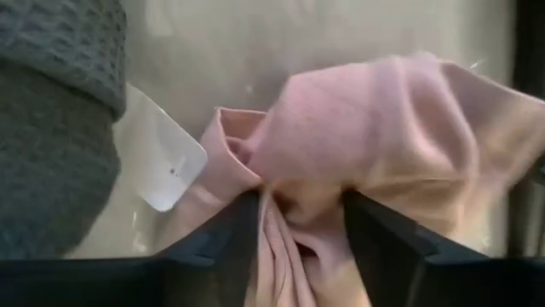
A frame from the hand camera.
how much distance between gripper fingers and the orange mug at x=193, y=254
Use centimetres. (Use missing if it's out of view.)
missing

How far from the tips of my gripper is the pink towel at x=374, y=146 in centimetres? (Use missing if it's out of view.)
3.6cm

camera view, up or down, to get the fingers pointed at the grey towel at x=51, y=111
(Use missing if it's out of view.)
up

